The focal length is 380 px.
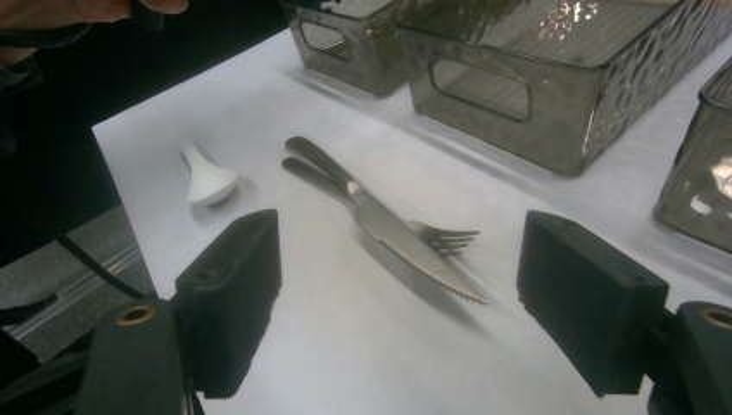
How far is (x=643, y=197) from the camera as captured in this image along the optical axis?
21.6cm

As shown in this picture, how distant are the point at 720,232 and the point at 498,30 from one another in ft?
0.824

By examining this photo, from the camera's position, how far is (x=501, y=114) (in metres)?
0.247

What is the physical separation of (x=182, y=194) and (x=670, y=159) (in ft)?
1.187

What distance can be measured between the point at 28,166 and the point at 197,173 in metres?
1.314

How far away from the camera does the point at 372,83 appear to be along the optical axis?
0.352 metres

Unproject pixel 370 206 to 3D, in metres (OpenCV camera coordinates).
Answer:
(0.004, -0.001, 0.243)

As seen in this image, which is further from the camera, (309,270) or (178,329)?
(309,270)

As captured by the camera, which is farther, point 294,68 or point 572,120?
point 294,68

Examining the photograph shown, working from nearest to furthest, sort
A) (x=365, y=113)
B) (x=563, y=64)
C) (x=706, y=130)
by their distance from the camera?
(x=706, y=130), (x=563, y=64), (x=365, y=113)

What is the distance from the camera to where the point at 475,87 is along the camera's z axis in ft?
0.911

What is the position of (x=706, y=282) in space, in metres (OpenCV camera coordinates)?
(0.162, 0.035, 0.177)

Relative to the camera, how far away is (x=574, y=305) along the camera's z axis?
80 mm

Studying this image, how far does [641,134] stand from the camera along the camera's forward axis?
250 mm

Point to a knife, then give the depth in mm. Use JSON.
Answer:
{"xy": [406, 236], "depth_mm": 217}

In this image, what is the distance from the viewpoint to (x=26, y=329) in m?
1.185

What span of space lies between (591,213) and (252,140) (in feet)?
0.938

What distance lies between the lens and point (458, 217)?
238mm

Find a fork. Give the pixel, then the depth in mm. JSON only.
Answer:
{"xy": [435, 236], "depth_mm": 230}
